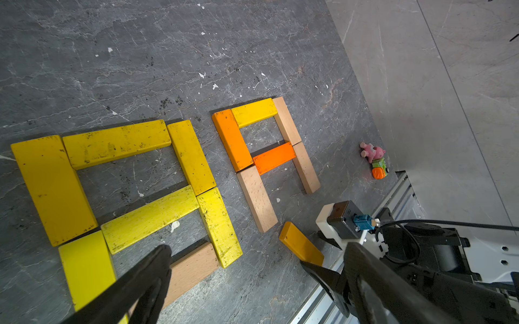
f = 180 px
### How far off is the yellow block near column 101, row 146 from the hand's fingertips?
About 7.6 inches

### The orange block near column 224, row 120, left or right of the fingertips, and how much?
Left: 2.0 inches

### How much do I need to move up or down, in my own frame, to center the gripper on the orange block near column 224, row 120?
Up: 0.4 inches

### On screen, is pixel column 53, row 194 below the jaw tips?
No

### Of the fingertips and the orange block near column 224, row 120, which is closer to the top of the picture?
The orange block near column 224, row 120

